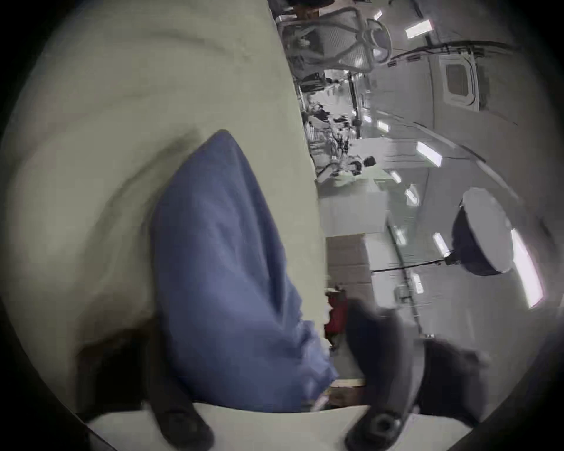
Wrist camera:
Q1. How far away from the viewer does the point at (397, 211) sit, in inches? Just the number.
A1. 264.0

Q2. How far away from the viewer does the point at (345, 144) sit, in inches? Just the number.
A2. 102.6

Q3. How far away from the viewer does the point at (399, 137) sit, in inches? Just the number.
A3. 195.4

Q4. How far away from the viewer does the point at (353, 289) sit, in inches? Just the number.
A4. 39.9

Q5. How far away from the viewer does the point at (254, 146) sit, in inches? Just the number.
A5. 7.4

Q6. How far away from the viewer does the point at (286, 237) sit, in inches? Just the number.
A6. 11.4

